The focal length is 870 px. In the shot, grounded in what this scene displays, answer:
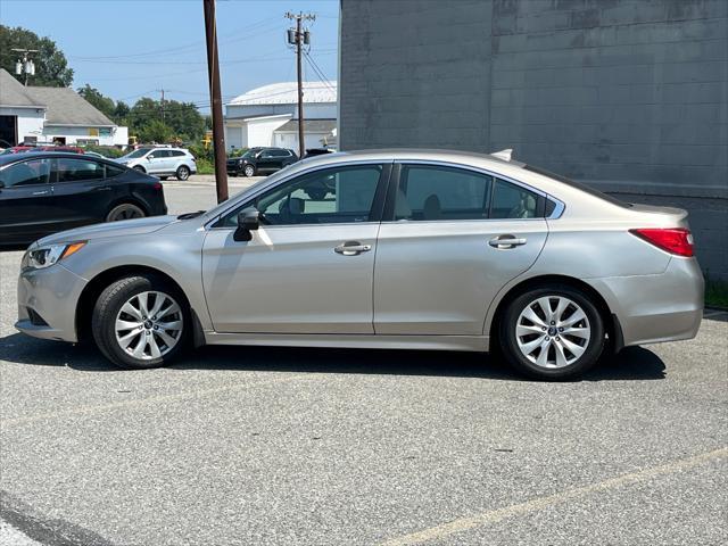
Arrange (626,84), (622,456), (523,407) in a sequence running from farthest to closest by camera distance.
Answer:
(626,84)
(523,407)
(622,456)

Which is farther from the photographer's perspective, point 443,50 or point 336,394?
point 443,50

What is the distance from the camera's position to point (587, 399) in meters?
5.78

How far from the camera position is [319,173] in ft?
20.9

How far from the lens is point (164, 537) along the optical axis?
3773mm

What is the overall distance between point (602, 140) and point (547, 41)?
160 cm

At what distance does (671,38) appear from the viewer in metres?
10.7

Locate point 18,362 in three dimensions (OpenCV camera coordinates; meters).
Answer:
(-2.67, 0.69, 6.75)

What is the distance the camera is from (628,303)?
602cm

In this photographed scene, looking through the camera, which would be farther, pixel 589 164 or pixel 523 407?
pixel 589 164

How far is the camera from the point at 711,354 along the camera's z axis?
23.3ft

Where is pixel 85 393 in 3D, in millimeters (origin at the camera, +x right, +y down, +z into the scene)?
(-1878, 810, 5902)

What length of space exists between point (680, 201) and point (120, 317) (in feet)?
23.5

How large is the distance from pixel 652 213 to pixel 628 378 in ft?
3.94

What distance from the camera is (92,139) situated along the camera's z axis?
74750 mm

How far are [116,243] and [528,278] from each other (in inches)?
117

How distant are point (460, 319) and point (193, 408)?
6.34ft

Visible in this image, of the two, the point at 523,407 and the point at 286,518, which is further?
the point at 523,407

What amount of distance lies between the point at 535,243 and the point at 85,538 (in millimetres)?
3574

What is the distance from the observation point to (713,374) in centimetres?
647

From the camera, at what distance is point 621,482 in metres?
4.37

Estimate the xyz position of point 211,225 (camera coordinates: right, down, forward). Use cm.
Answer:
(-112, -34, 638)

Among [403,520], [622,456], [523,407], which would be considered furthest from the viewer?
[523,407]
